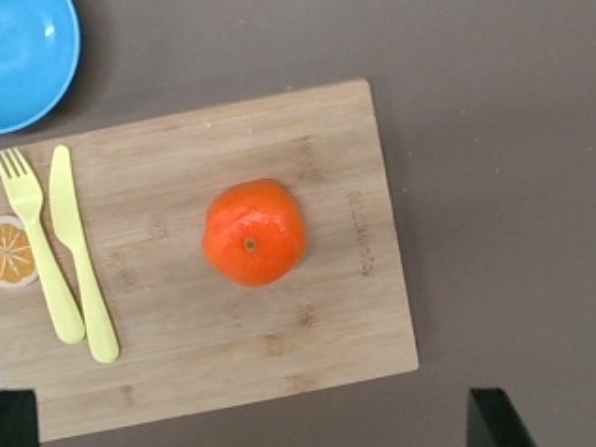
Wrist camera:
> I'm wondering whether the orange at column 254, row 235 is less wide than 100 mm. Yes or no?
Yes.
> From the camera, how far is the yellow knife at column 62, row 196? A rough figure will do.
It's 0.54 m away.
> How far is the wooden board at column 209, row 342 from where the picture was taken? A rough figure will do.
The camera is 0.57 m from the wooden board at column 209, row 342.
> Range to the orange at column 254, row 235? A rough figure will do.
0.50 m from the camera.
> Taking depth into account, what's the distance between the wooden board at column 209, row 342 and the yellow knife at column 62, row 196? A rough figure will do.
About 0.16 m, straight-line.
